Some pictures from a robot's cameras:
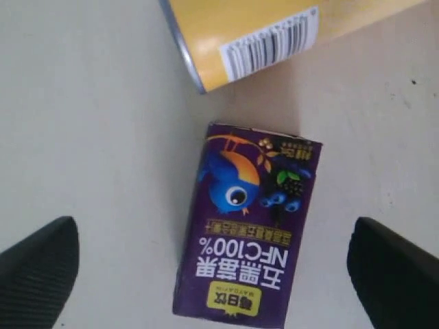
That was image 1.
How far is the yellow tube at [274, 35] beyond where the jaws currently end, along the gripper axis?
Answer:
23 mm
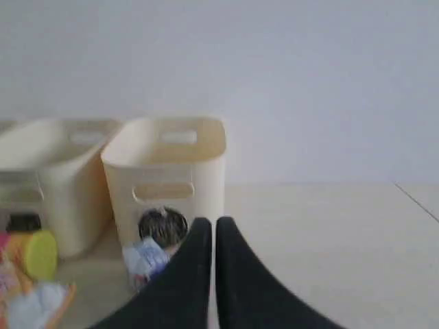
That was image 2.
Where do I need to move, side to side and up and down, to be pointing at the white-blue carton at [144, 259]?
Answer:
left 86 mm and down 193 mm
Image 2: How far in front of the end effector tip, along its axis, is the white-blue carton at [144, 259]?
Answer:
235 mm
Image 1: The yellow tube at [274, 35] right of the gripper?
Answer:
yep
